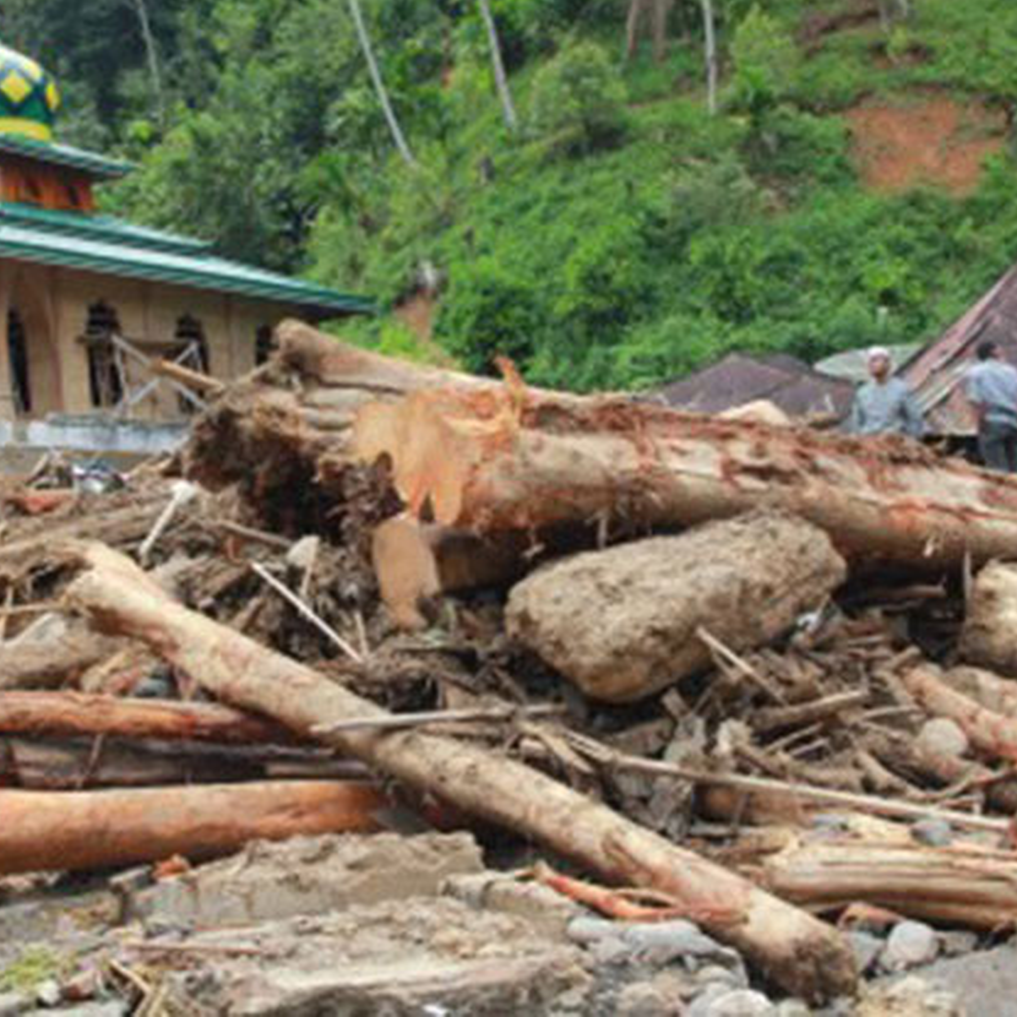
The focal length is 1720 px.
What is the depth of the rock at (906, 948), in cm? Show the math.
Opposite edges: (883, 945), (941, 945)
Real size ≈ 17.5 cm
Apparent size = 941 - 883 = 58 px
Depth = focal length × real size / apparent size = 1720 × 17.5 / 58 = 519.0 cm
